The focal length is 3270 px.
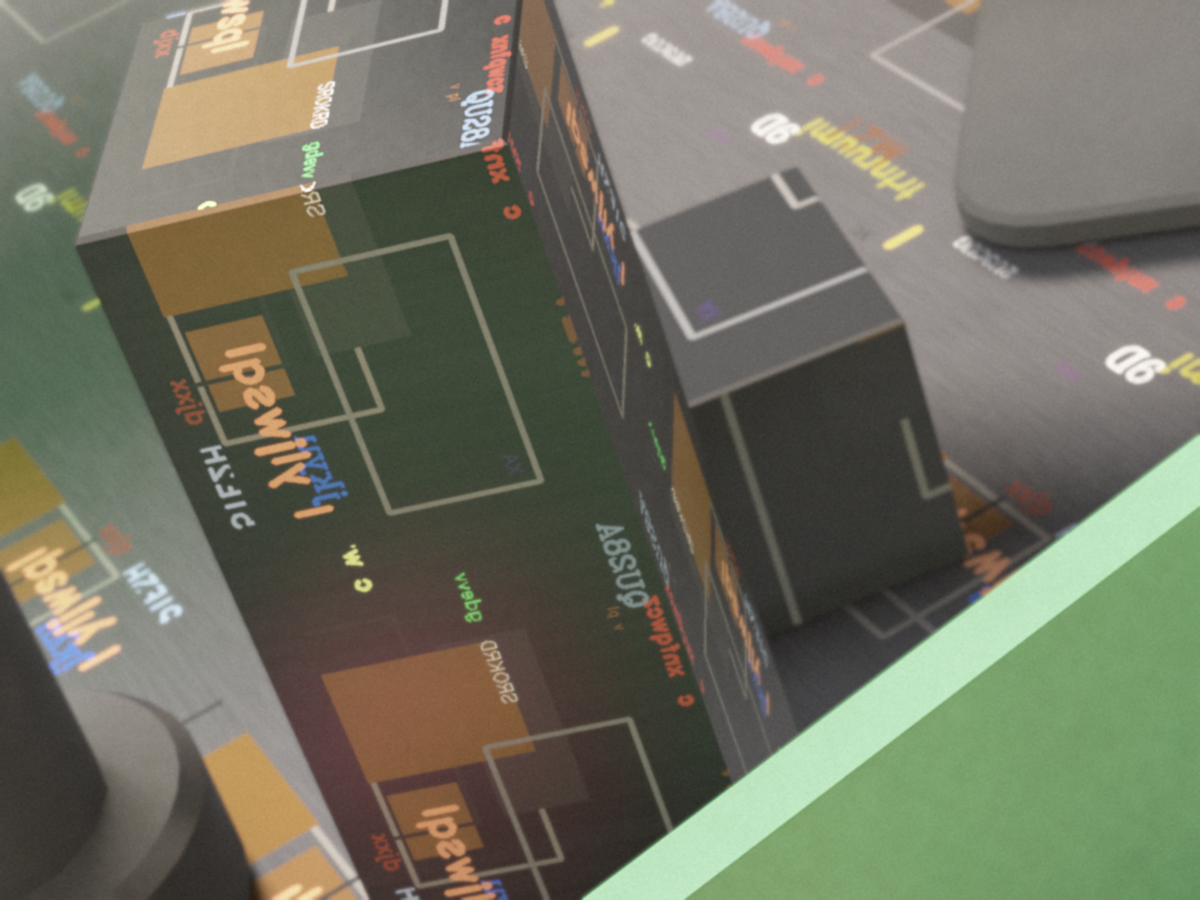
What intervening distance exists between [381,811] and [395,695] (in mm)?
26

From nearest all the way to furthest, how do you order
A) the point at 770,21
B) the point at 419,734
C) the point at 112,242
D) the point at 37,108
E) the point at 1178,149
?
the point at 112,242, the point at 419,734, the point at 1178,149, the point at 770,21, the point at 37,108

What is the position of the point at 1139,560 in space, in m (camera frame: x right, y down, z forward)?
(0.081, 0.017, 0.492)

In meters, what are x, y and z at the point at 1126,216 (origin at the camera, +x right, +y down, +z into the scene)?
(0.124, -0.055, 0.769)

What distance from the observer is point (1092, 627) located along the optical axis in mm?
491

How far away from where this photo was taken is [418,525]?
1.691 feet

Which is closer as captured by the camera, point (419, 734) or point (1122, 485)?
point (419, 734)

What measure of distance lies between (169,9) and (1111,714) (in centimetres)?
59.5

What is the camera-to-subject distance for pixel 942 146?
83.1 cm

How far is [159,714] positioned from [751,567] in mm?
126

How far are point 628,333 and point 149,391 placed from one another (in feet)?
0.272

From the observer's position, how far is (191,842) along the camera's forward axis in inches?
25.40

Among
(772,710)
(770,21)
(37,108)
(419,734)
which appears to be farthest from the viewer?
(37,108)

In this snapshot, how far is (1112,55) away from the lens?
0.823m

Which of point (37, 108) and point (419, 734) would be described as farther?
point (37, 108)

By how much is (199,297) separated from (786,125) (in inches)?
15.40

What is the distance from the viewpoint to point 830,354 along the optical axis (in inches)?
26.00

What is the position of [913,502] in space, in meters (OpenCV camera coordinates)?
(0.066, 0.011, 0.685)

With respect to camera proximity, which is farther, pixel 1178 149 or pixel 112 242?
pixel 1178 149

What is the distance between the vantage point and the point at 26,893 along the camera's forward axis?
0.638 metres

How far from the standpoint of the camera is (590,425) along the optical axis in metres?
0.503

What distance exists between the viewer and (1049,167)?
0.790 meters

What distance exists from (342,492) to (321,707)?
0.147 feet
